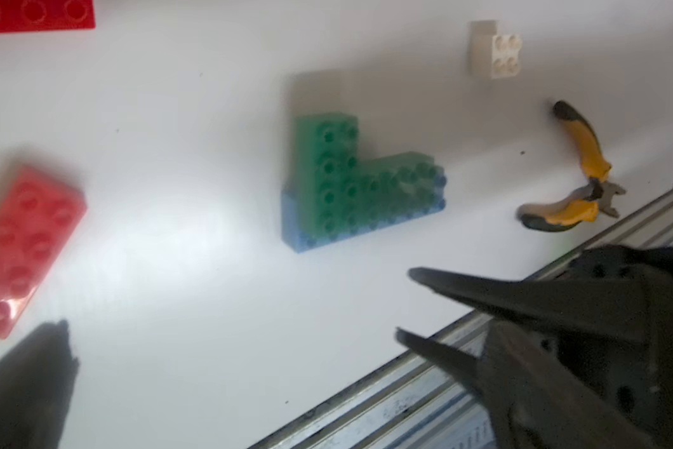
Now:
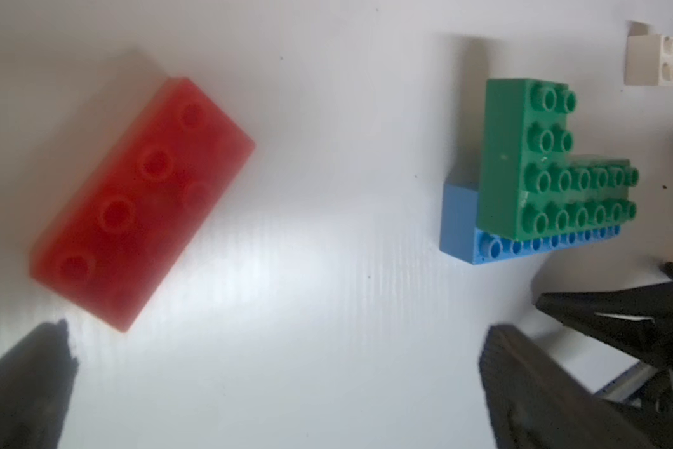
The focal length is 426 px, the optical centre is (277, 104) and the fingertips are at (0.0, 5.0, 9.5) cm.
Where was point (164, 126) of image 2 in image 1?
[7, 213]
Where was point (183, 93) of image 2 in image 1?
[20, 187]
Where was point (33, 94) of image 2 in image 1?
out of view
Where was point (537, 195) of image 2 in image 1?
[327, 204]
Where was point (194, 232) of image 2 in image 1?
[44, 272]
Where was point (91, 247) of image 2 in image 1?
out of view
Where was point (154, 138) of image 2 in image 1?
[2, 221]
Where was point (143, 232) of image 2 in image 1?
[5, 279]
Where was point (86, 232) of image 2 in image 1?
out of view
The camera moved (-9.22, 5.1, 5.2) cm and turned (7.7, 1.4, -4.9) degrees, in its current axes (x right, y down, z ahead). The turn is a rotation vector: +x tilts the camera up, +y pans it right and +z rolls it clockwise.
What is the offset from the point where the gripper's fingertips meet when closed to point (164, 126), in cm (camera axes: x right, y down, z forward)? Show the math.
Same point in image 1: (7, 213)
Lens distortion: small
With the camera's turn undone = (7, 213) rotated by (-7.7, -1.4, 4.9) degrees = (-31, 253)
Shift in x = -31 − 164 = -195 px
Pixels from centre = -31 − 277 = -308 px
Depth = (focal length × move right − pixels from centre × move ahead) ÷ shift = (426 × (-9.22) − (-308) × 5.2) ÷ (-195) = (-3927.72 − (-1601.6)) ÷ (-195) = -2326.12 ÷ (-195) = 11.9 cm
Right of the camera = (x − centre x) × depth ÷ focal length = (164 − 277) × 11.9 ÷ 426 = -3.2 cm
Down from the camera = (y − centre y) × depth ÷ focal length = (126 − 104) × 11.9 ÷ 426 = 0.6 cm
From the fingertips = (right, down, depth) − fingertips = (-3.2, 0.6, 11.9) − (0.0, 5.0, 9.5) = (-3.2, -4.4, 2.4) cm
Would the fingertips close on that exact spot? no
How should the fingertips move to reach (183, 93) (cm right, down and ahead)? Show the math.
Same point in image 1: (20, 187)
Lens distortion: small
With the camera's turn undone = (20, 187) rotated by (-7.7, -1.4, 4.9) degrees = (-12, 226)
Shift in x = -12 − 183 = -195 px
Pixels from centre = -12 − 277 = -289 px
Depth = (focal length × move right − pixels from centre × move ahead) ÷ shift = (426 × (-9.22) − (-289) × 5.2) ÷ (-195) = (-3927.72 − (-1502.8)) ÷ (-195) = -2424.92 ÷ (-195) = 12.4 cm
Right of the camera = (x − centre x) × depth ÷ focal length = (183 − 277) × 12.4 ÷ 426 = -2.7 cm
Down from the camera = (y − centre y) × depth ÷ focal length = (93 − 104) × 12.4 ÷ 426 = -0.3 cm
From the fingertips = (right, down, depth) − fingertips = (-2.7, -0.3, 12.4) − (0.0, 5.0, 9.5) = (-2.7, -5.3, 2.9) cm
Would the fingertips close on that exact spot? no
